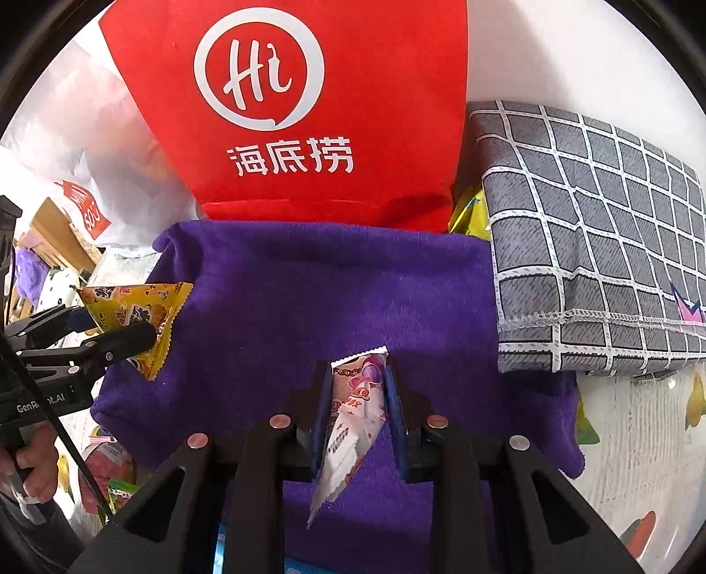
The camera sees the point at 534,435 at a depth of 4 inches.
distance from the point at 294,288 to the point at 209,141 is roughly 5 inches
Between the point at 155,375 and the point at 170,250, the object deeper in the scene is the point at 170,250.
From the lens, the point at 584,276 is about 5 inches away.
The 3D distance between the point at 155,375 and the point at 170,250 comes to 5 inches.
Between the point at 294,288 and the point at 486,212, the object deeper in the scene is the point at 294,288.
The camera depth at the point at 209,141 is 6 inches.
The point at 584,276 and the point at 534,435 sit about 4 inches from each other.
